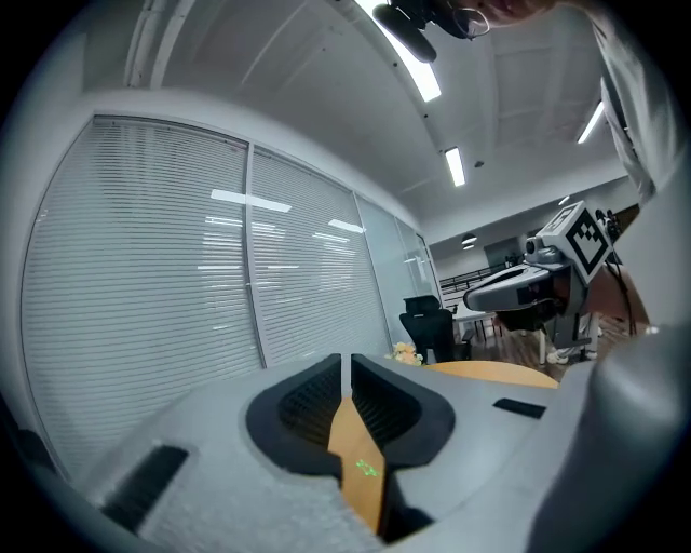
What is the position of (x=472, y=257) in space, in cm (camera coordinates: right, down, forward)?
(493.6, -71.1, 541.1)

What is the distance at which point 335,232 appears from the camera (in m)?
1.24

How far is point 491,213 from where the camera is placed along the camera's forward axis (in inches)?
112.94

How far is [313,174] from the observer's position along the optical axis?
1.23 metres

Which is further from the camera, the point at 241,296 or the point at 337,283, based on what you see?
the point at 337,283

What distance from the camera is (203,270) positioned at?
540 millimetres

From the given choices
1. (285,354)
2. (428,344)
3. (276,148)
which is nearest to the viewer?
(285,354)

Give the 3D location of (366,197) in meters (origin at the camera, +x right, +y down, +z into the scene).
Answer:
(0.248, -0.936, 1.817)

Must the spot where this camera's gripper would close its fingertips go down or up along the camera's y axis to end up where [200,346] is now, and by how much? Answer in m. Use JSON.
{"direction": "down", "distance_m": 0.211}

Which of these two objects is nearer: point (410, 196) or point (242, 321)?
point (242, 321)

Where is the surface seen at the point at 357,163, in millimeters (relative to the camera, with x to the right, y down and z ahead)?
(167, -1533, 1966)

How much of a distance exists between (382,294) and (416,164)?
275.7 cm

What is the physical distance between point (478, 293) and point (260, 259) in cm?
83.1

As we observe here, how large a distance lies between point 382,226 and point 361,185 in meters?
0.58

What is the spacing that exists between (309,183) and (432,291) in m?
3.08

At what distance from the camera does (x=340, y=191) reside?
146.0cm

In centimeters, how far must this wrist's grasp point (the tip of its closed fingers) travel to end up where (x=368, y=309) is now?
122.3

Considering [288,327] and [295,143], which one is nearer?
[288,327]

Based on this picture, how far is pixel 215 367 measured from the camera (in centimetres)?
48.0

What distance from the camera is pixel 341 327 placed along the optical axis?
3.425 ft

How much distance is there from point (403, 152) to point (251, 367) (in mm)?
3373

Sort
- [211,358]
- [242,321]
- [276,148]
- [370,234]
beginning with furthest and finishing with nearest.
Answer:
[370,234] > [276,148] > [242,321] > [211,358]

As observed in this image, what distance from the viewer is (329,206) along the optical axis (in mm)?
1276

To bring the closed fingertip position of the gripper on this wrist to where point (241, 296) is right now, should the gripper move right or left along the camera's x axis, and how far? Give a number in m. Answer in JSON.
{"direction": "left", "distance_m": 0.467}

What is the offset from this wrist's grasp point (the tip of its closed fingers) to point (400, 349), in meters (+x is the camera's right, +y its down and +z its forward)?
(0.185, 0.209, 0.426)

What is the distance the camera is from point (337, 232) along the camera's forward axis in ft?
4.11

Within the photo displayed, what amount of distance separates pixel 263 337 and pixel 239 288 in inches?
9.55
